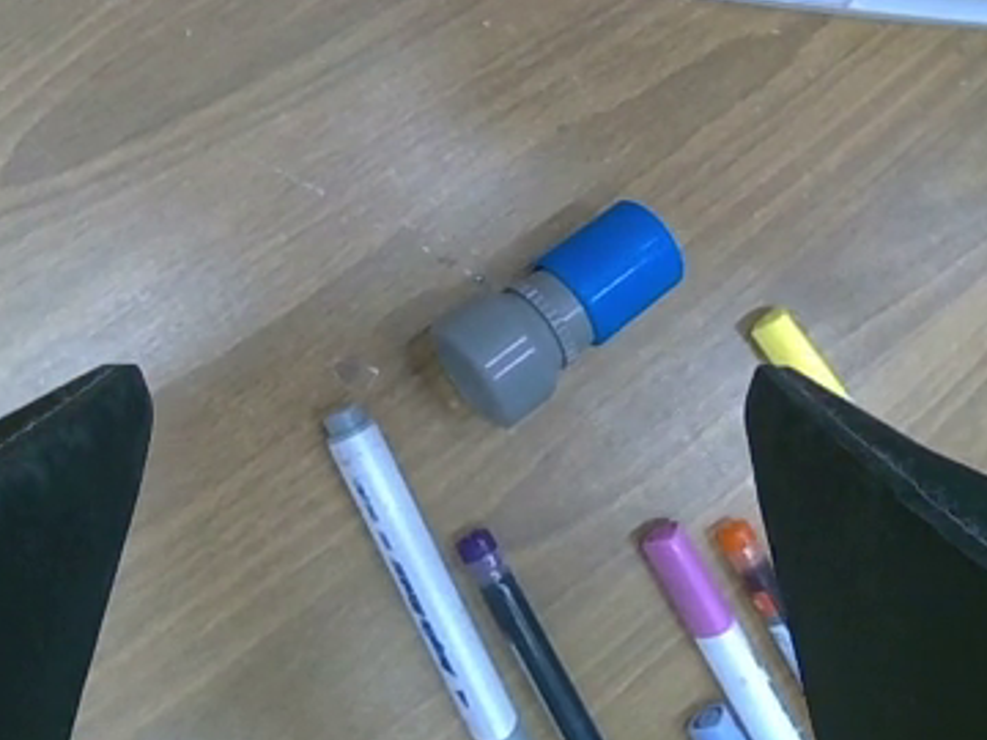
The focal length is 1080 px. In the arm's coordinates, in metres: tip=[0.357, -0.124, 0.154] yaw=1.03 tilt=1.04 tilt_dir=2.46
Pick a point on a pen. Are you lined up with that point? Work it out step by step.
Pen: at (352, 434)
Going straight down, the gripper lands at: (350, 406)
Error right in the picture ≈ 0.001 m
Error up in the picture ≈ -0.007 m
Picture right, in the arm's axes = (cos(yaw), sin(yaw)) = (cos(1.03), sin(1.03)) = (0.515, 0.857)
Picture up, in the arm's axes = (-sin(yaw), cos(yaw)) = (-0.857, 0.515)
Move = error right · picture right + error up · picture up = 0.001 · (0.515, 0.857) + (-0.007) · (-0.857, 0.515) = (0.007, -0.003) m
Goal = tip + move = (0.357, -0.124) + (0.007, -0.003) = (0.364, -0.127) m
Length of the move = √(0.007² + (-0.003)²) = 0.008 m
Lined up (within 0.02 m)? 0.008 < 0.02, so yes
